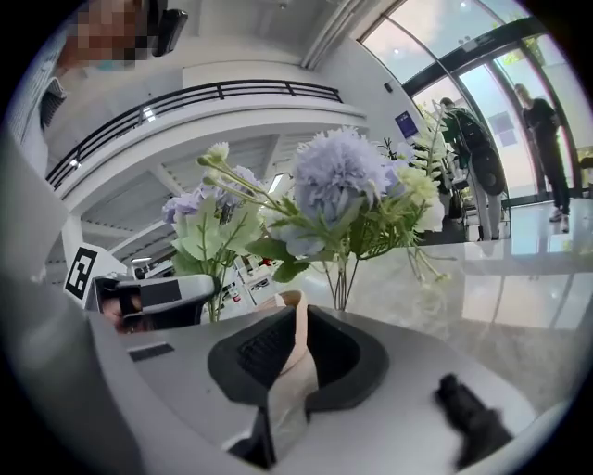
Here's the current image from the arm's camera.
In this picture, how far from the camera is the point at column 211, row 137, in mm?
1342 millimetres
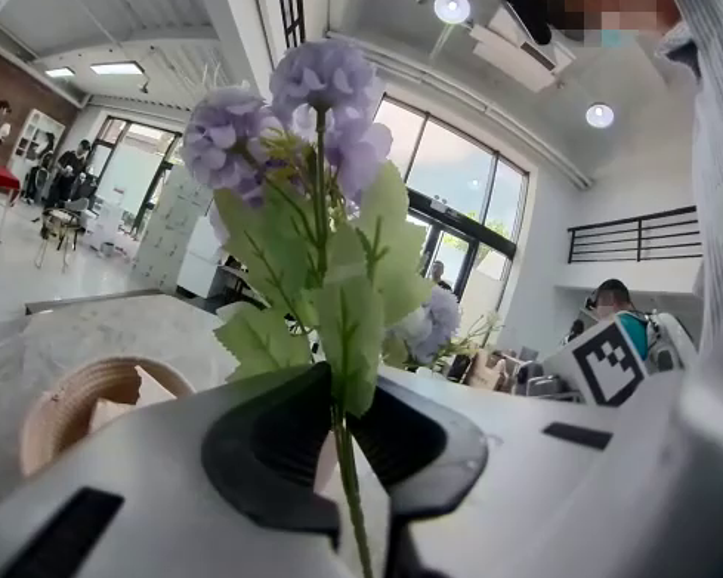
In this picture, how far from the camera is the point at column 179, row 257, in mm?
2425 millimetres
